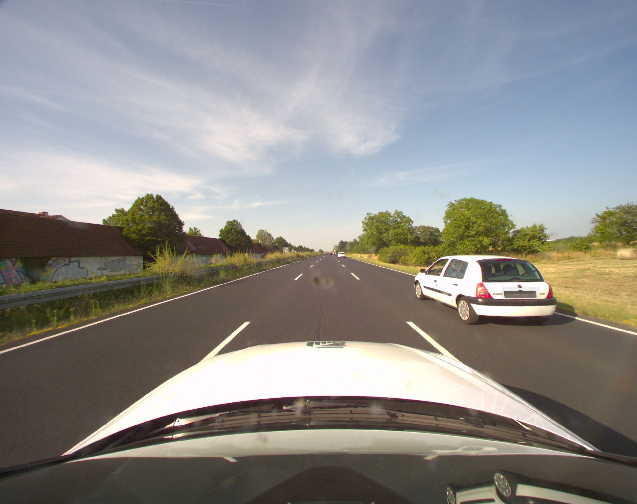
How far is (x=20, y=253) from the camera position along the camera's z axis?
2065cm

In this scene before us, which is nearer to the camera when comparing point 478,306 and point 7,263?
point 478,306

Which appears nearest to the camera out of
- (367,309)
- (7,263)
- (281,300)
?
(367,309)

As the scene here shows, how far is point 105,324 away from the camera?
5.29 m

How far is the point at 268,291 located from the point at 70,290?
18.8 ft

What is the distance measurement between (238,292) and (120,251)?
3108 centimetres

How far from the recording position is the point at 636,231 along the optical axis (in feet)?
149

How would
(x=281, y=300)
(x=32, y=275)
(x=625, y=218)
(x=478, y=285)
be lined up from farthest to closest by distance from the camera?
1. (x=625, y=218)
2. (x=32, y=275)
3. (x=281, y=300)
4. (x=478, y=285)

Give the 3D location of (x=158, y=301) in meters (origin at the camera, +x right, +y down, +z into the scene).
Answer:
(-5.32, 1.63, 7.70)

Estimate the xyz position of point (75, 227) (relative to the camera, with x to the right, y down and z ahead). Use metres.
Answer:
(-28.55, -2.66, 27.47)

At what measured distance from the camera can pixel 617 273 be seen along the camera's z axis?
1668 cm

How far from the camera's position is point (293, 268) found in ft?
75.9

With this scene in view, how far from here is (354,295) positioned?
8291 millimetres

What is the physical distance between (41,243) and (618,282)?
4449 centimetres

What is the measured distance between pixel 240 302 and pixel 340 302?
3.12 metres

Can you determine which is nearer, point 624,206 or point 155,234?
point 155,234

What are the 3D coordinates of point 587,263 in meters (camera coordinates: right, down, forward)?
(27.05, 1.33, 24.38)

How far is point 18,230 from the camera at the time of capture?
21893 mm

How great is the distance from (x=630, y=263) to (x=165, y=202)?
187 ft

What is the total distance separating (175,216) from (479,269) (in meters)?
42.3

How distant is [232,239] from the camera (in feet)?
207

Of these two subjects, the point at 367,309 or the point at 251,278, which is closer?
the point at 367,309

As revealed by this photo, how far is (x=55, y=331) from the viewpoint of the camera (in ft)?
15.8
